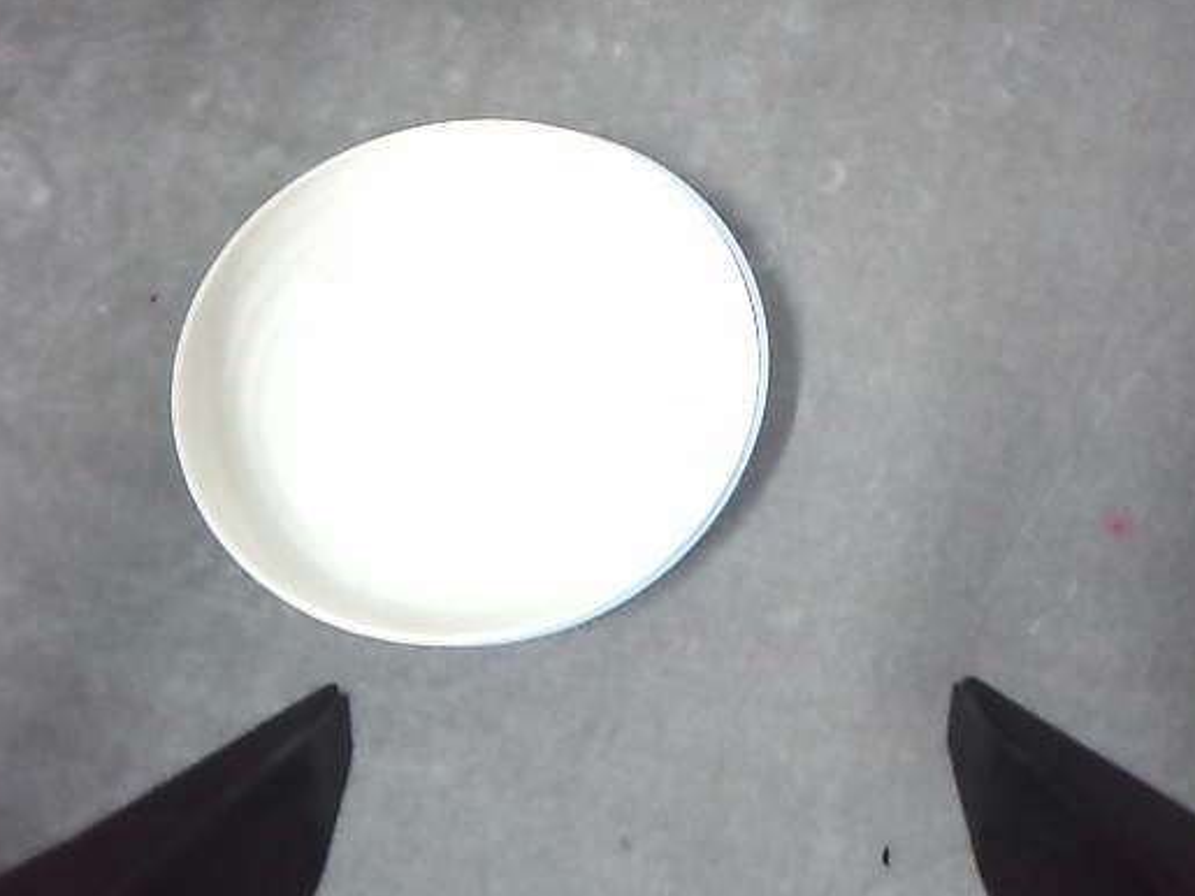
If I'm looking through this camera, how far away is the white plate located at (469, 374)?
Close to 15.4 inches.
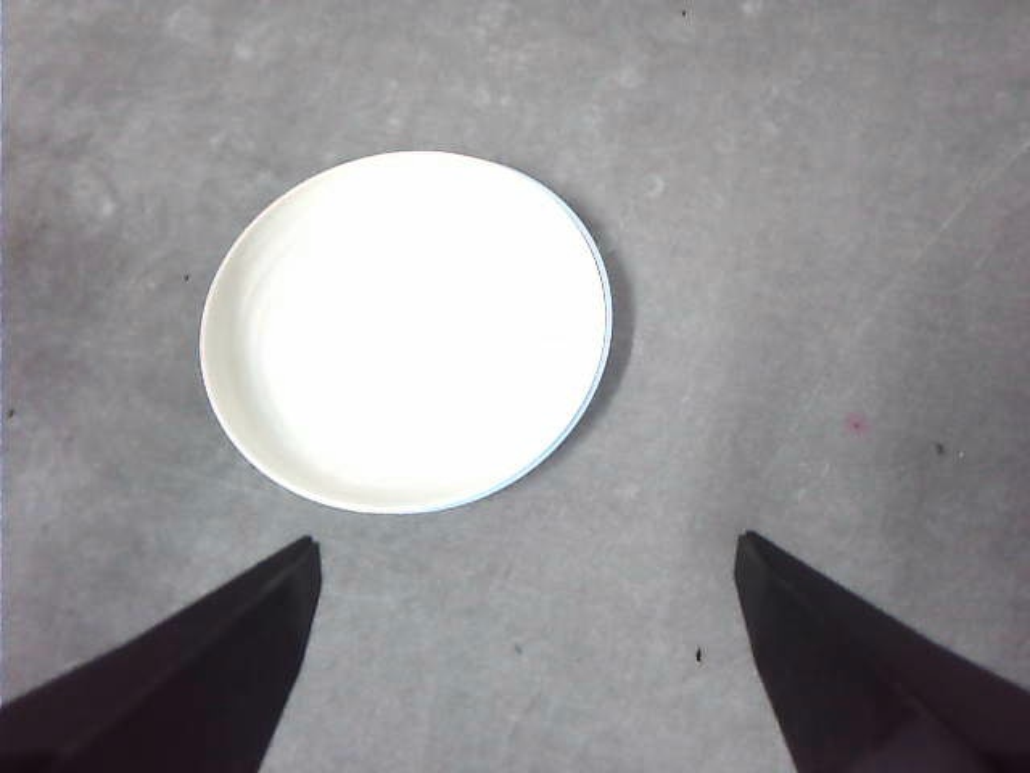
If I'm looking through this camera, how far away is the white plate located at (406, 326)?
Close to 15.5 inches.
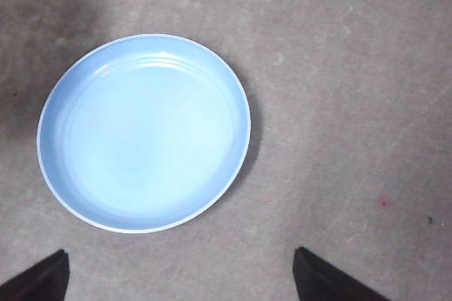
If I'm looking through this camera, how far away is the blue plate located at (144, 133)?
Close to 15.0 inches.
